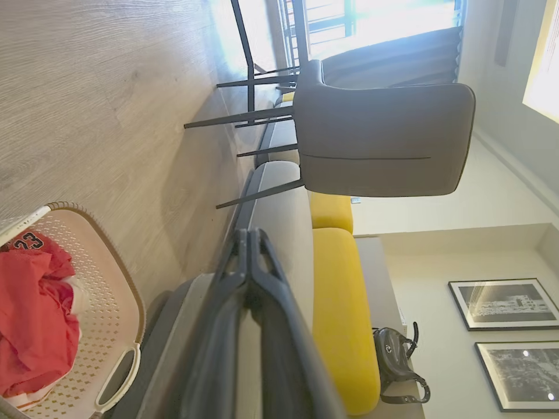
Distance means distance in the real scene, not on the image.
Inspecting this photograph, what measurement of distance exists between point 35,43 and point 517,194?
12.148 feet

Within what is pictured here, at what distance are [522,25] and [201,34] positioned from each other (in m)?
3.24

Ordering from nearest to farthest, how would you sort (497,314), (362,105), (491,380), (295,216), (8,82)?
1. (8,82)
2. (362,105)
3. (295,216)
4. (491,380)
5. (497,314)

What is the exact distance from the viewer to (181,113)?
102.1 cm

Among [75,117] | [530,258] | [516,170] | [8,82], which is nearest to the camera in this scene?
[8,82]

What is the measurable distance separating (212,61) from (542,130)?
3.20 m

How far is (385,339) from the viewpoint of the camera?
6.233 ft

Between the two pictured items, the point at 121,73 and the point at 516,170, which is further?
the point at 516,170

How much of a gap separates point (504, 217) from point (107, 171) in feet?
10.62

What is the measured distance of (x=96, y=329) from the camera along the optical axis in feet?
1.62

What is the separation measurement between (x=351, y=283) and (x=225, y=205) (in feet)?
3.53

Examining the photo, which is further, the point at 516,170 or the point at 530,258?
the point at 516,170

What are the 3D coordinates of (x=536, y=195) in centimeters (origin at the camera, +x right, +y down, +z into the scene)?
(247.9, -13.3, 284.6)

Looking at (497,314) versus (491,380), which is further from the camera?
(497,314)

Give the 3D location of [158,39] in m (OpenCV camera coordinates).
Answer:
(-0.406, -0.574, 0.897)

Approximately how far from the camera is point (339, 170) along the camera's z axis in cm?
108.4

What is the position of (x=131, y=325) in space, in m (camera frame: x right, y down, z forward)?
(-0.269, 0.211, 0.498)

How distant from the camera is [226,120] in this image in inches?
41.49

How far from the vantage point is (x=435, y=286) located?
2.70 metres

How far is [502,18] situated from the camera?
117.04 inches

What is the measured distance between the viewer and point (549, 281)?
99.42 inches

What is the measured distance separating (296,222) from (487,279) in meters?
2.24

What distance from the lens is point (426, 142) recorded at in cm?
92.3
